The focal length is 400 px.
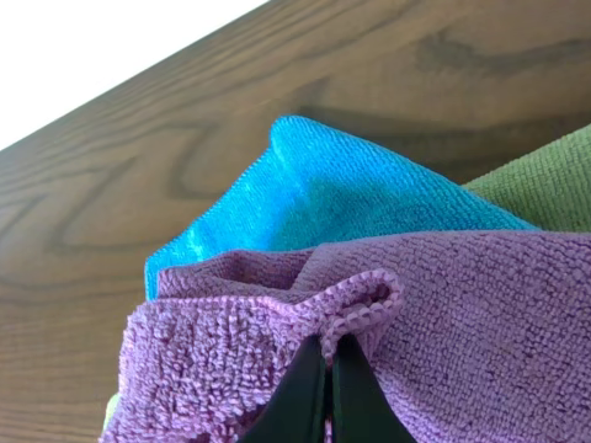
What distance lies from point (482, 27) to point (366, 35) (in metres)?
0.055

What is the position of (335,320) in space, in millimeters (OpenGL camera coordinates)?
(9, -22, -89)

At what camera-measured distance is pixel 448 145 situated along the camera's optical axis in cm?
16.5

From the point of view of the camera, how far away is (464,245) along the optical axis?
0.330ft

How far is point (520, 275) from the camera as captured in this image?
0.091 metres

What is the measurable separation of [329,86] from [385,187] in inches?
2.99

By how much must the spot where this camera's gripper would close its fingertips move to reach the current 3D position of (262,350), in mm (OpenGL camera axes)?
(-15, 3, -4)

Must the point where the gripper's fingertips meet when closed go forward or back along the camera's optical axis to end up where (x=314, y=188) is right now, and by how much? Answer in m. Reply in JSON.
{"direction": "forward", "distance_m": 0.086}

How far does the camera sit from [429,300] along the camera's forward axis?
101 mm

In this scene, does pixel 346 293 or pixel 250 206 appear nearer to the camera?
pixel 346 293

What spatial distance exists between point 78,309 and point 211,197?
14.3 cm

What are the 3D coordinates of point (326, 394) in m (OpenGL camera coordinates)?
(0.006, -0.032, -0.073)

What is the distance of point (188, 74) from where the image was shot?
10.40 inches

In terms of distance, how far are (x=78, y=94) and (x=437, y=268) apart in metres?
0.323

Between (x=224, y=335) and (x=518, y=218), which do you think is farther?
(x=518, y=218)

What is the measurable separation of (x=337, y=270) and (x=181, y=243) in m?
0.138

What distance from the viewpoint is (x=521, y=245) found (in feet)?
0.306

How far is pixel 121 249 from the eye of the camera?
27.8 centimetres

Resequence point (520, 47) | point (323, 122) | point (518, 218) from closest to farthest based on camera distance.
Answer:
point (518, 218)
point (520, 47)
point (323, 122)

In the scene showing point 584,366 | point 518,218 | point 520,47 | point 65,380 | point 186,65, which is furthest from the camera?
point 65,380

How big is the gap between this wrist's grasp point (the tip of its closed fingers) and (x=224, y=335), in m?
0.027

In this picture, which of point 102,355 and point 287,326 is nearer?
point 287,326

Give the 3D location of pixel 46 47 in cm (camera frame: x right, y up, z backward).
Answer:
(-17.0, 12.0, -28.5)

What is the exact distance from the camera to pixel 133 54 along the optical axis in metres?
0.285

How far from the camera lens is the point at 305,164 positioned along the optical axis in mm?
184

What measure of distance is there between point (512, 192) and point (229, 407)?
0.369ft

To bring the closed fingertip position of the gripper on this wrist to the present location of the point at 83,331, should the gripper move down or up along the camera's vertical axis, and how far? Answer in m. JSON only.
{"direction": "down", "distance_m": 0.042}
